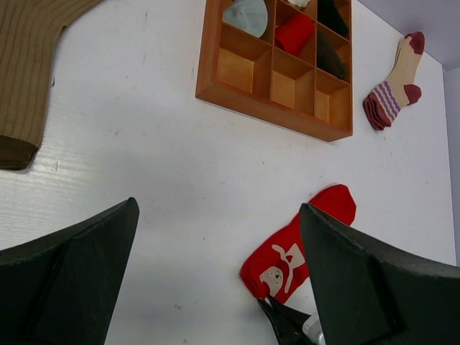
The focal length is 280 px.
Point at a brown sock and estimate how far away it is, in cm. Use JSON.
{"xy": [32, 24], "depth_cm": 28.0}
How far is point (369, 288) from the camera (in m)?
0.075
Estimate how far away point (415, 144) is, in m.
0.651
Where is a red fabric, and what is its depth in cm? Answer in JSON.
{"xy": [292, 35], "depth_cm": 41.8}
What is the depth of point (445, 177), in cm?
70.6
